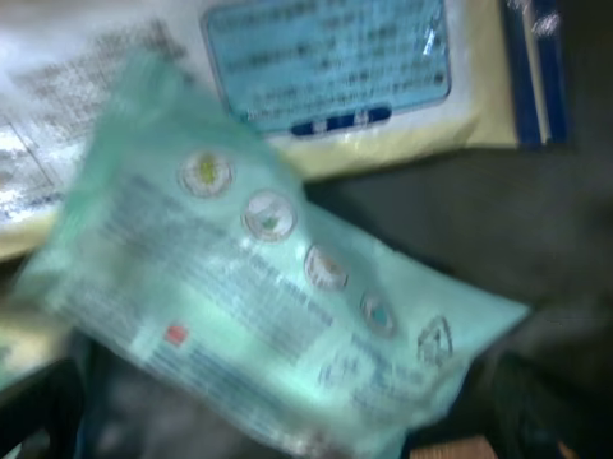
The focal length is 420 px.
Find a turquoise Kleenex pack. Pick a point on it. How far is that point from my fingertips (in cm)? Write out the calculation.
Where the fingertips would meet: at (287, 377), depth ≈ 9.5 cm
Turquoise Kleenex pack: at (243, 293), depth ≈ 10.9 cm
Forward = object depth - fingertip depth = 10.9 - 9.5 = 1.4 cm
Right of the fingertips ≈ -1.2 cm
Down from the fingertips ≈ -1.7 cm
Distance = √(forward² + right² + down²) = √(1.4² + (-1.2)² + (-1.7)²) = 2.5 cm
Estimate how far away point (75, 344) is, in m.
0.130
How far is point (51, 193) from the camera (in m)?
0.111
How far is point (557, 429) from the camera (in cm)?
7.2
